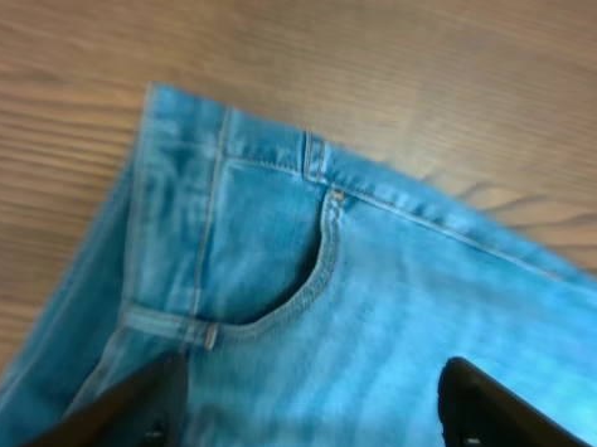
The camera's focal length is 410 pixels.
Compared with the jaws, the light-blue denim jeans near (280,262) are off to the left.
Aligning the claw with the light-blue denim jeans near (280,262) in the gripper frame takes 2 centimetres left and 4 centimetres down.
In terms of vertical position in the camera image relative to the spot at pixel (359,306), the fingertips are further down.
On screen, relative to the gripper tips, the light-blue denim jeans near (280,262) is higher.
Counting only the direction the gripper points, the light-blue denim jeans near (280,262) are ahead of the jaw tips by 12 centimetres.
